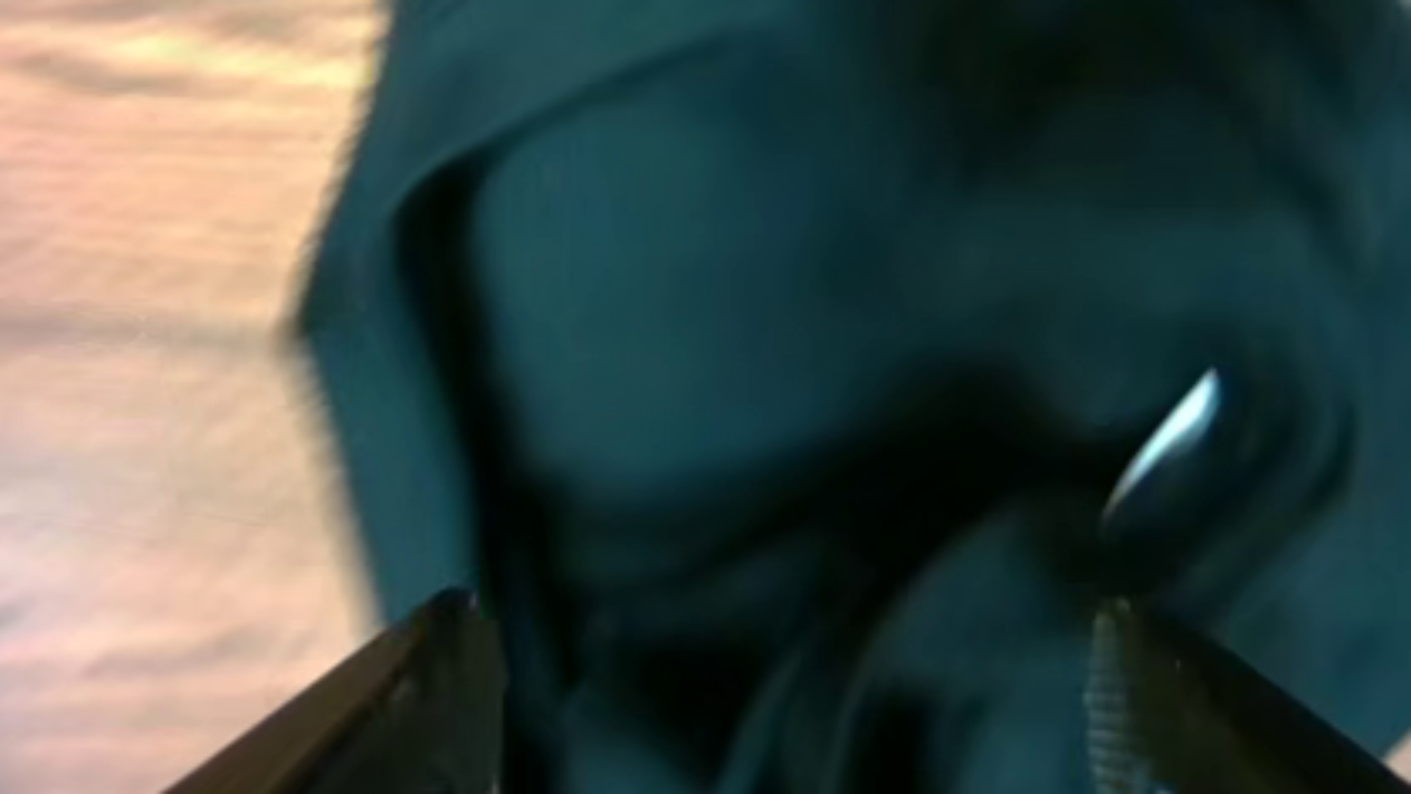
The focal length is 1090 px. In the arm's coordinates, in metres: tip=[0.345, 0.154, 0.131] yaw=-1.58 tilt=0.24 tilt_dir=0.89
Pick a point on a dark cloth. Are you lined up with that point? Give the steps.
Dark cloth: pixel (923, 122)
Going straight down, the gripper lands at: (917, 246)
Offset right in the image ≈ 0.000 m
Offset up in the image ≈ 0.025 m
Image right, in the arm's axes = (cos(yaw), sin(yaw)) = (cos(-1.58), sin(-1.58)) = (-0.009, -1.000)
Image up, in the arm's axes = (-sin(yaw), cos(yaw)) = (1.000, -0.009)
Move = offset right * image right + offset up * image up = 0.000 * (-0.009, -1.000) + 0.025 * (1.000, -0.009) = (0.025, 0.000) m
Target = tip + move = (0.345, 0.154) + (0.025, 0.000) = (0.370, 0.154) m
Distance to move = sqrt(0.025^2 + 0.000^2) = 0.025 m
Lined up (within 0.02 m)? 0.025 >= 0.02, so no
